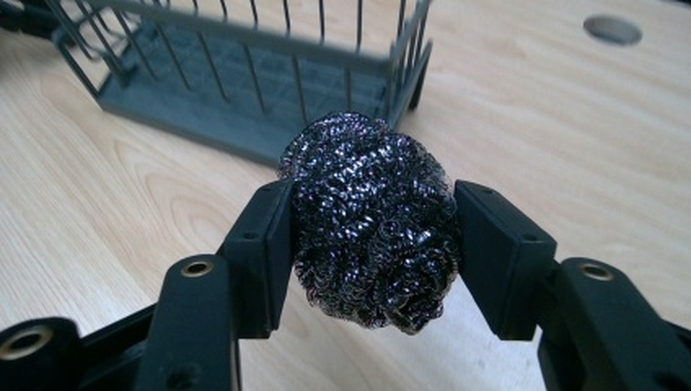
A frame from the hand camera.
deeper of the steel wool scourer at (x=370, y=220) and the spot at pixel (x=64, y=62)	The spot at pixel (x=64, y=62)
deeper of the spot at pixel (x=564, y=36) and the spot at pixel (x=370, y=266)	The spot at pixel (x=564, y=36)
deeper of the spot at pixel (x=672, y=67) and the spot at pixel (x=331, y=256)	The spot at pixel (x=672, y=67)
